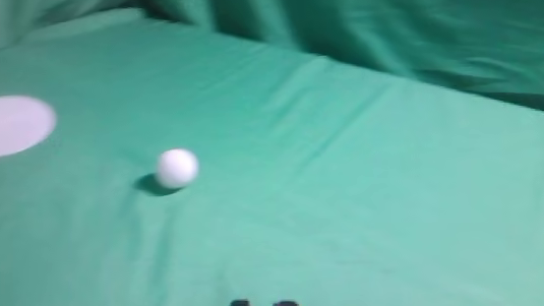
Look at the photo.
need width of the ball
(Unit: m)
0.04
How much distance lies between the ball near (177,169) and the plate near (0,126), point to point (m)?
0.27
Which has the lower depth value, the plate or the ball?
ball
